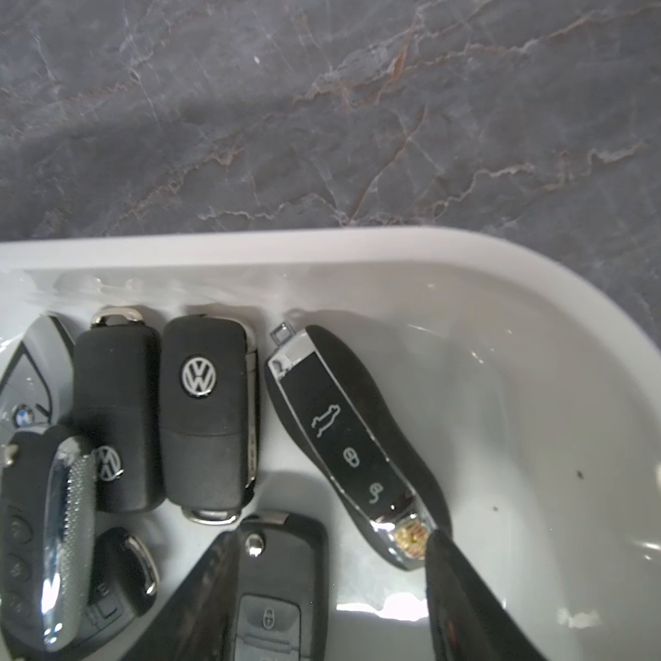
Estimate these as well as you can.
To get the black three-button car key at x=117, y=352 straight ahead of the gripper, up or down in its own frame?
Up

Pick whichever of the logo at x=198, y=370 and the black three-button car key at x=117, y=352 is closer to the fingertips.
The logo

